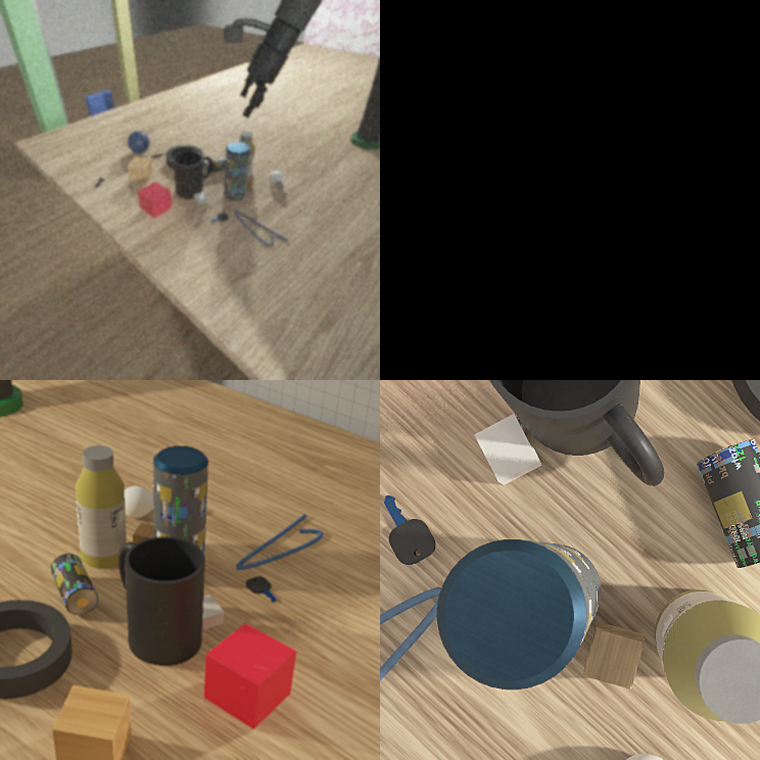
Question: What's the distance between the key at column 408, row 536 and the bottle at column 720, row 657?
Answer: The distance is about 204 millimeters.

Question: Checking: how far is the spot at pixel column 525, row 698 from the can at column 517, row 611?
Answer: They're about 149 millimeters apart.

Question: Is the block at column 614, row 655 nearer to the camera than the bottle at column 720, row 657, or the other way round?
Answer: The bottle is the nearer one.

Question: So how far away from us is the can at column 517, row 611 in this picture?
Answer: Depth: 207 millimeters.

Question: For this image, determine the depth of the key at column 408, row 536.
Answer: The camera is 345 millimeters from the key at column 408, row 536.

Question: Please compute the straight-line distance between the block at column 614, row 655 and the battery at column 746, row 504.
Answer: roughly 103 millimeters

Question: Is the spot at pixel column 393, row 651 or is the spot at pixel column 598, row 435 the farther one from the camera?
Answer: The spot at pixel column 393, row 651.

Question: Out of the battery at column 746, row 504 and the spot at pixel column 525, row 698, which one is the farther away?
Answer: It would be the spot at pixel column 525, row 698.

